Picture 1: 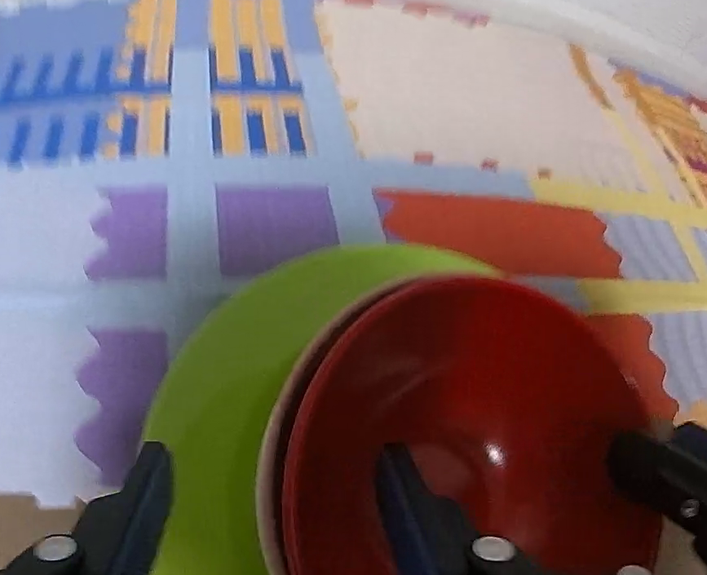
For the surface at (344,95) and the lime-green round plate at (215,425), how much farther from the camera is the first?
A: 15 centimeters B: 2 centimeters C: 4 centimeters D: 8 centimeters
A
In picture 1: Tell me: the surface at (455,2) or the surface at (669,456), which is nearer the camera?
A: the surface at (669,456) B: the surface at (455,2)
A
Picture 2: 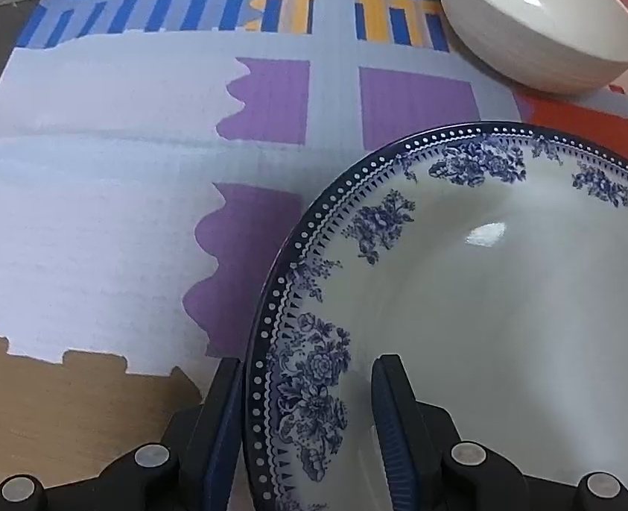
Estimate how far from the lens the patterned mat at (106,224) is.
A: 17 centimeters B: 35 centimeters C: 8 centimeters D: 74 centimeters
A
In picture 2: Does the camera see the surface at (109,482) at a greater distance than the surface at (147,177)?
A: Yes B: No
B
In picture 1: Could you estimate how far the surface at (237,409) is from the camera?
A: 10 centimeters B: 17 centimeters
B
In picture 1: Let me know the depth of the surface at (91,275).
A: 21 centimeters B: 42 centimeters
A
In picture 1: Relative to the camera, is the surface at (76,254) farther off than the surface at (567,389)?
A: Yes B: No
A
